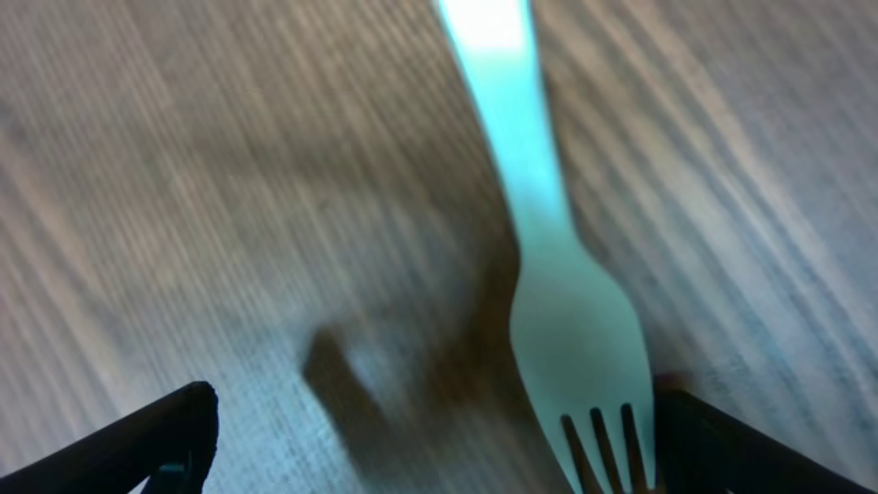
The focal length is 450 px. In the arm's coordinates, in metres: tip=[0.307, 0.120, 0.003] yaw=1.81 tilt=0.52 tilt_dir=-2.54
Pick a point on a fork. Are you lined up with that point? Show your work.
Fork: pixel (574, 327)
Going straight down, the gripper lands at: (446, 390)
Error right in the image ≈ 0.030 m
Error up in the image ≈ 0.016 m
Image right, in the arm's axes = (cos(yaw), sin(yaw)) = (cos(1.81), sin(1.81)) = (-0.237, 0.972)
Image up, in the arm's axes = (-sin(yaw), cos(yaw)) = (-0.972, -0.237)
Move = error right * image right + error up * image up = 0.030 * (-0.237, 0.972) + 0.016 * (-0.972, -0.237) = (-0.023, 0.025) m
Target = tip + move = (0.307, 0.120) + (-0.023, 0.025) = (0.284, 0.145) m
Distance to move = sqrt((-0.023)^2 + 0.025^2) = 0.034 m
Lined up (within 0.02 m)? 0.034 >= 0.02, so no
